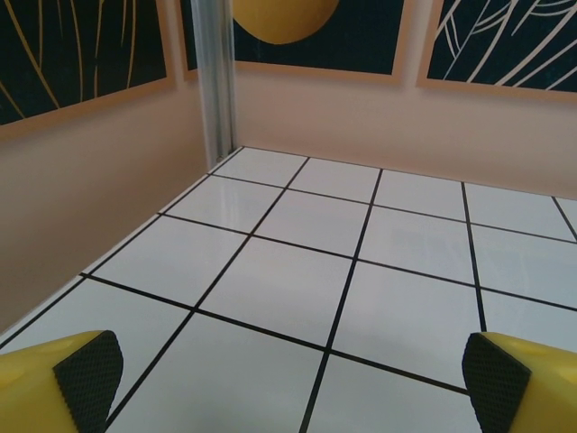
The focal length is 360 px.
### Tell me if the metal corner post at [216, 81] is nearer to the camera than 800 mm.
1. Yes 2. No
1

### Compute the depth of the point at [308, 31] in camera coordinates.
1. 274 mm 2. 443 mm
2

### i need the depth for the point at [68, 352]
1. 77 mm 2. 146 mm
1

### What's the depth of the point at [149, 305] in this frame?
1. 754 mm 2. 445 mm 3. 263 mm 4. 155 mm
3

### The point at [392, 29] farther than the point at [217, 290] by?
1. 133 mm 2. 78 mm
1

